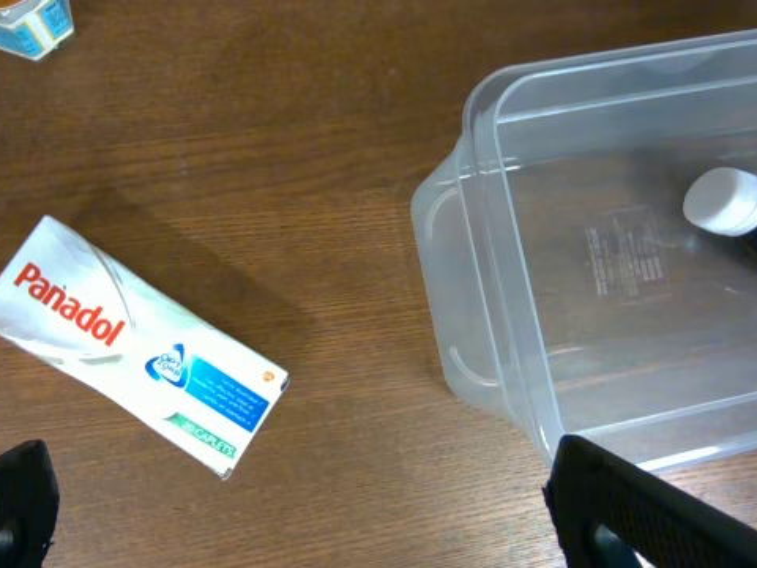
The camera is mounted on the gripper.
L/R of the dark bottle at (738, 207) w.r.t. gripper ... Right.
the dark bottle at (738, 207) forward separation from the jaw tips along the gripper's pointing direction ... 16.1 centimetres.
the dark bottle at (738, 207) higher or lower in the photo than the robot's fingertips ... Higher.
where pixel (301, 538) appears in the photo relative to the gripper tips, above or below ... Below.
